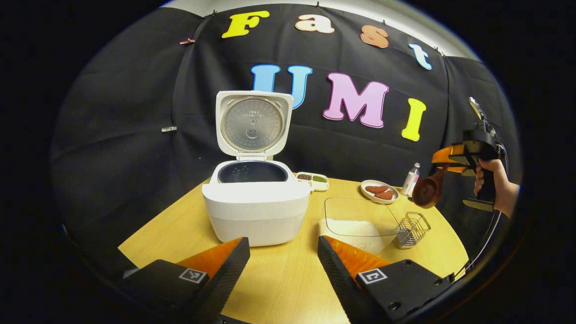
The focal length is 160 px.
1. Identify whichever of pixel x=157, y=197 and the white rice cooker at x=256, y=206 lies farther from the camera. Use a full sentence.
Of the two, pixel x=157, y=197 and the white rice cooker at x=256, y=206, the farther is pixel x=157, y=197.
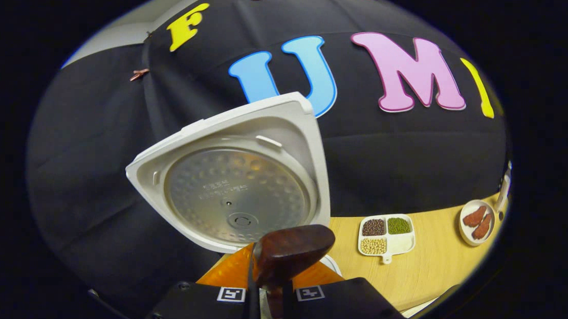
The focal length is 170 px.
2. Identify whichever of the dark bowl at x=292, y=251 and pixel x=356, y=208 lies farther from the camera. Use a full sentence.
Of the two, the dark bowl at x=292, y=251 and pixel x=356, y=208, the farther is pixel x=356, y=208.
